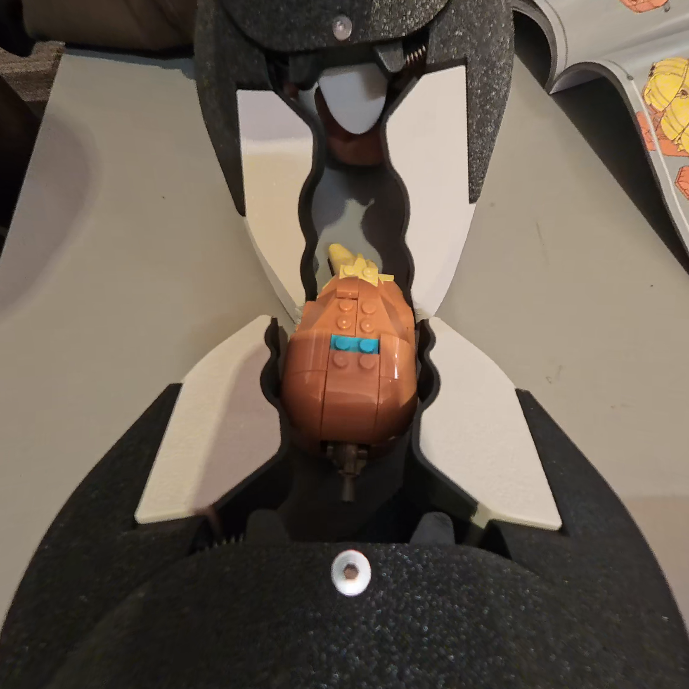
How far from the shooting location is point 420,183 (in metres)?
0.116

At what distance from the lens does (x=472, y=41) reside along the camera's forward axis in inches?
3.83

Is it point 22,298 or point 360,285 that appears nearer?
point 360,285

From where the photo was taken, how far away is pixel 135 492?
6.5 centimetres

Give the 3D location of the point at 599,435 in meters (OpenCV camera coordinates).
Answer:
(0.111, 0.039, 0.142)

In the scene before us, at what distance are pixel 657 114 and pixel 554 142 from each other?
0.045 m

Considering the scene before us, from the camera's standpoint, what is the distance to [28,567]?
0.180ft

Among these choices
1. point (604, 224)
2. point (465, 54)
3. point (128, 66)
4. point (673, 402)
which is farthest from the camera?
point (128, 66)

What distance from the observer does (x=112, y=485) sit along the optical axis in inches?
2.62

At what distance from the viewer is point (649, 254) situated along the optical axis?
6.51 inches

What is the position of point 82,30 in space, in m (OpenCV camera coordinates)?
(-0.172, -0.207, 0.220)

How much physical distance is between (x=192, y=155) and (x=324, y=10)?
13.7 cm

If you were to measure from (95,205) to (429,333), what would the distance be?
8.05 inches

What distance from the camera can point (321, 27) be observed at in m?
0.098

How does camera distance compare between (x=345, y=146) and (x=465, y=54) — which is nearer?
(x=465, y=54)

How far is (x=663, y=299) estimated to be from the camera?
15.8 cm

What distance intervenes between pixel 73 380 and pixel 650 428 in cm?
26.4

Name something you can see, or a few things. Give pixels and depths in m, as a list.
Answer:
- open instruction booklet (662, 115): 0.160 m
